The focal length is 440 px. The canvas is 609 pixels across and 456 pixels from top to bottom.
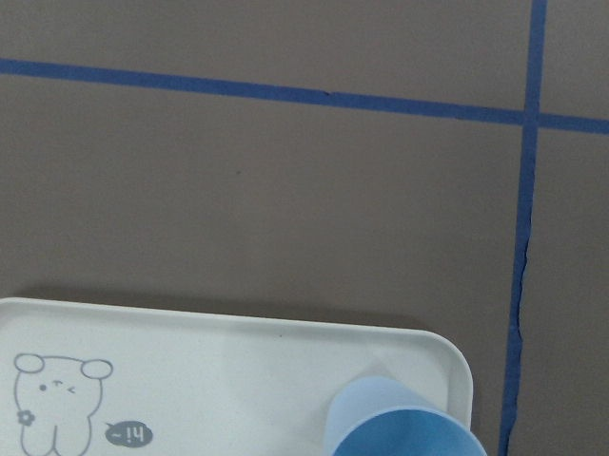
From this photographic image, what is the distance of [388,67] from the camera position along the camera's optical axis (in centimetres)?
28.7

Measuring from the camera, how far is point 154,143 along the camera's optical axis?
0.921ft

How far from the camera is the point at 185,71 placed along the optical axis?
28.3 cm

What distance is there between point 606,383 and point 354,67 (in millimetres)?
259

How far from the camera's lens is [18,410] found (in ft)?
0.878

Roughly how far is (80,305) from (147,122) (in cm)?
12.1

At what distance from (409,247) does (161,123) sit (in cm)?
17.7

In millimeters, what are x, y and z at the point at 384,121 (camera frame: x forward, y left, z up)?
(285, -52, 71)

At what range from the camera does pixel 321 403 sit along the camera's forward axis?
0.273 metres

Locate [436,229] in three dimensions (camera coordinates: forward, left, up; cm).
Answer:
(28.3, -8.4, 0.1)

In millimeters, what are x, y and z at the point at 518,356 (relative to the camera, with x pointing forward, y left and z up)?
(280, -135, -80)

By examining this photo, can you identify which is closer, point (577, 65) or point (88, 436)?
point (88, 436)

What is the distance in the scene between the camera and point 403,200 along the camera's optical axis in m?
0.283

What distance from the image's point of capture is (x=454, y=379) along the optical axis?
0.274 metres

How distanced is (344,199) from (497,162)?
0.102 metres

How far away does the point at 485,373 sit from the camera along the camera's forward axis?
279mm

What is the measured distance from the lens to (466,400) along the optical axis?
26.9 centimetres

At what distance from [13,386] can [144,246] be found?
115 millimetres

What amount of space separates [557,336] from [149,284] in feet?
0.853

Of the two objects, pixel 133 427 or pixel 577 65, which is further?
pixel 577 65
